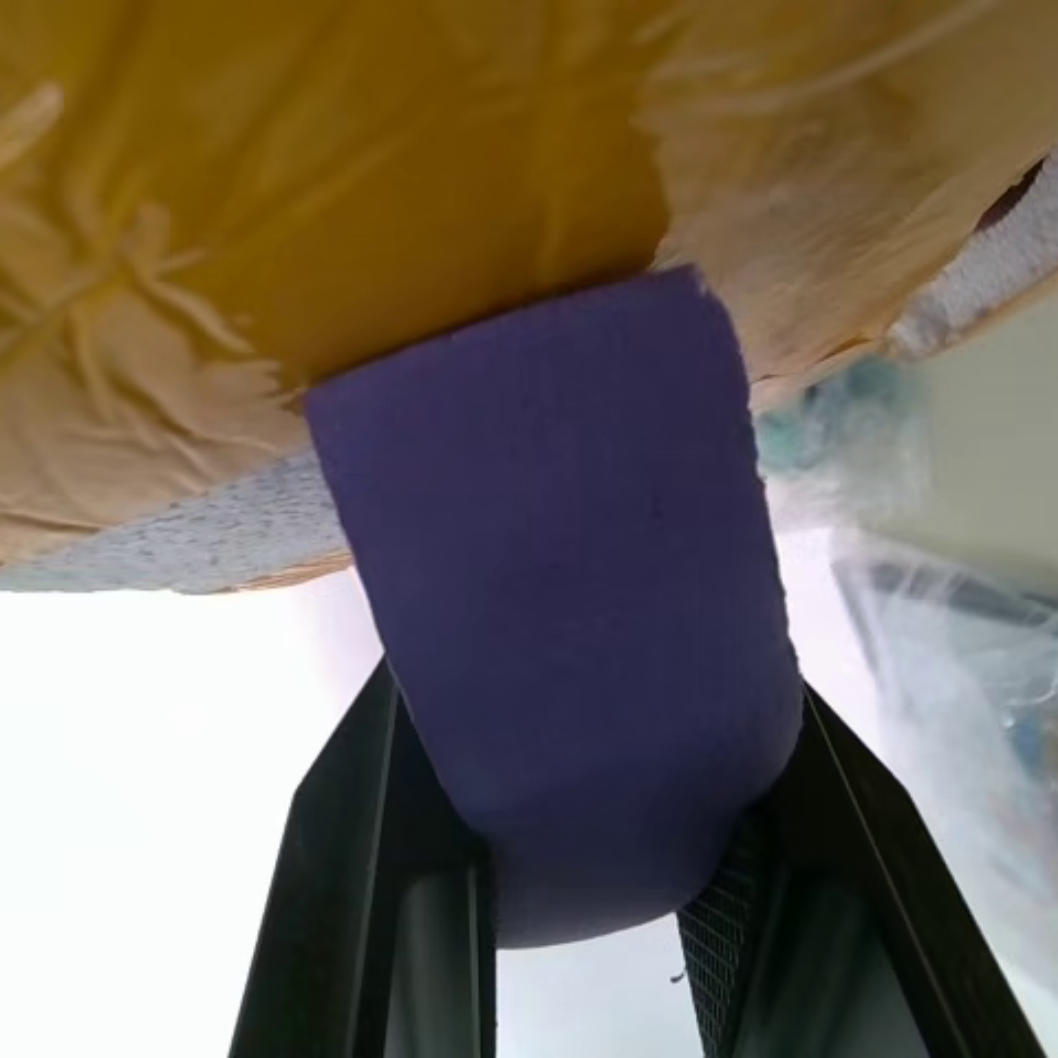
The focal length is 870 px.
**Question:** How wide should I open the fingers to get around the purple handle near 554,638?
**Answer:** Roughly 3 centimeters.

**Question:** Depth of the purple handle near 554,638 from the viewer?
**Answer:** That's 6 centimeters.

